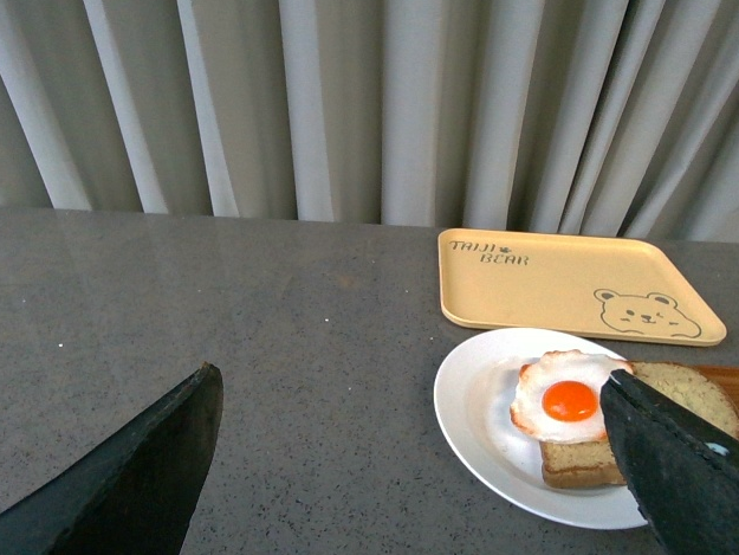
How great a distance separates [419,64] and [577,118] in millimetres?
218

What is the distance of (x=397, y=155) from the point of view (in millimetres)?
661

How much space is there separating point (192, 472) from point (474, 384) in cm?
35.8

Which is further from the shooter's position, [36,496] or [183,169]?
[183,169]

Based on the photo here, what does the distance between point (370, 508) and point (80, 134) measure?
690 millimetres

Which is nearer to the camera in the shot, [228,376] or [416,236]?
[228,376]

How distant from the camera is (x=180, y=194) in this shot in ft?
2.447

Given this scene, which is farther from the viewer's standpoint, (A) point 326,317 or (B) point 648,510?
(A) point 326,317

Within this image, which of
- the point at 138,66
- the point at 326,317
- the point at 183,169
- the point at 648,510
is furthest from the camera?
the point at 183,169

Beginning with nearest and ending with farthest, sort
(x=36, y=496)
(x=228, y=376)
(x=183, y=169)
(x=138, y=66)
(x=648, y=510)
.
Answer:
1. (x=36, y=496)
2. (x=648, y=510)
3. (x=228, y=376)
4. (x=138, y=66)
5. (x=183, y=169)

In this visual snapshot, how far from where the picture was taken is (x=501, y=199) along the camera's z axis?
68.7 cm

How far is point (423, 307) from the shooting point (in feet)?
1.799

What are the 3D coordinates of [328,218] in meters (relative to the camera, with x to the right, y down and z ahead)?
(-0.064, -0.091, 0.727)

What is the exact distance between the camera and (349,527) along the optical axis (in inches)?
12.49

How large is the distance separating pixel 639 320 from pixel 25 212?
35.86 inches

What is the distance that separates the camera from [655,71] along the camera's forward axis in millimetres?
566

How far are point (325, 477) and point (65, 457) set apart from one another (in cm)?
20.5

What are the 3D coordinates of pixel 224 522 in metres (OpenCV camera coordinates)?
(-0.099, 0.167, 0.317)

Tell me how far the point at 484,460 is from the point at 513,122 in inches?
17.49

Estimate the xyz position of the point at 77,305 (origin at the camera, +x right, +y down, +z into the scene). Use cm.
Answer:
(-33.8, 3.3, 53.9)

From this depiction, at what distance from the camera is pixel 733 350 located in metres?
0.491

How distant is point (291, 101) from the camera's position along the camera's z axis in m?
0.630

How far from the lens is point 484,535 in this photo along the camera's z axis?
315 mm
